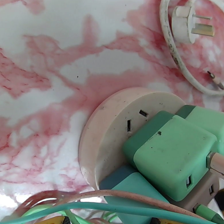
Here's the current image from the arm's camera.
**Question:** Does the ray from the fingers go within 1.7 cm of the socket at (x=107, y=130)?
**Answer:** no

**Question:** How far should the end effector advance along its axis to be level with the socket at (x=107, y=130)? (in centimetres)
**Answer:** Looks like 4.5 cm.

